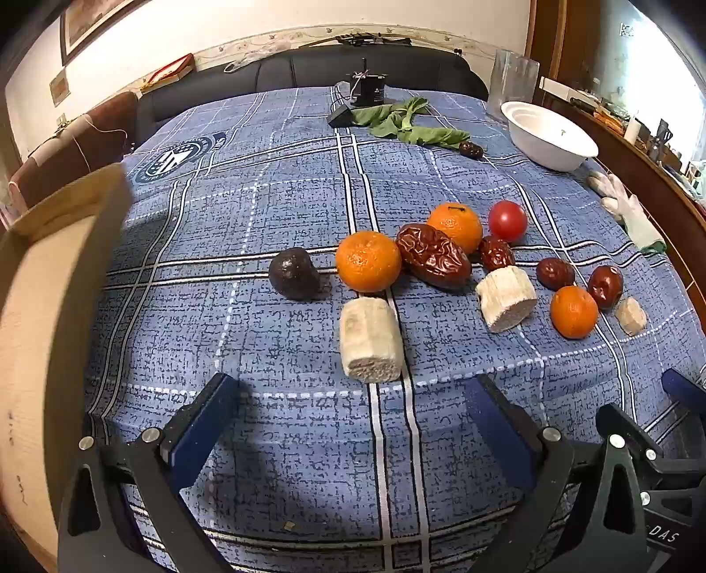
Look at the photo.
Is the pale cylindrical chunk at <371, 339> skinnier than 55 mm?
A) Yes
B) No
A
Considering the gripper fingers open to 50 mm, is the dark round fruit at <292, 273> too wide to fit between them?
A) Yes
B) No
B
